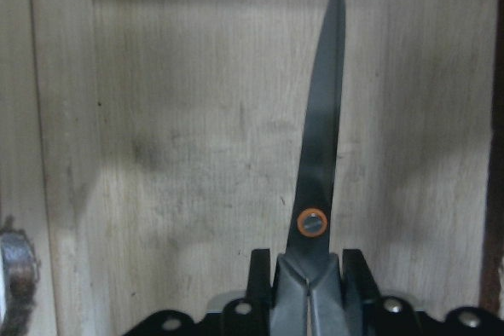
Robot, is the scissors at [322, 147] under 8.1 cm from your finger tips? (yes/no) Yes
